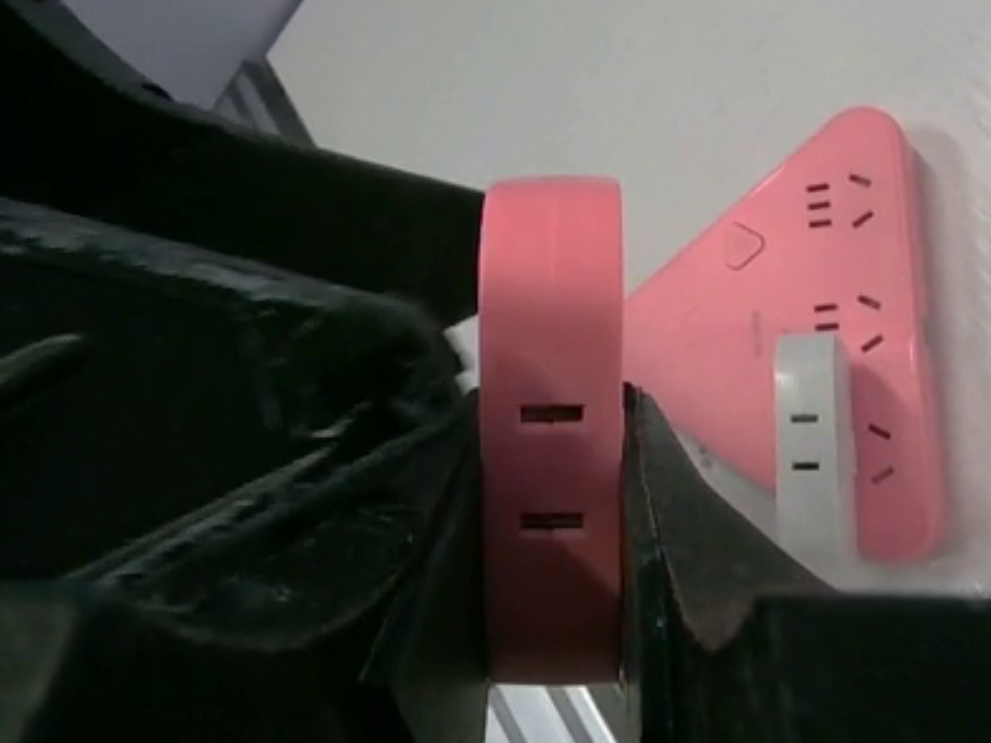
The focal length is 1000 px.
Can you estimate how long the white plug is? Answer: ~5.7 cm.
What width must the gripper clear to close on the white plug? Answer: ~2.0 cm.
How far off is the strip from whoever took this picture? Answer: ~32.5 cm.
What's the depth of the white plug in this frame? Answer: ~26.6 cm.
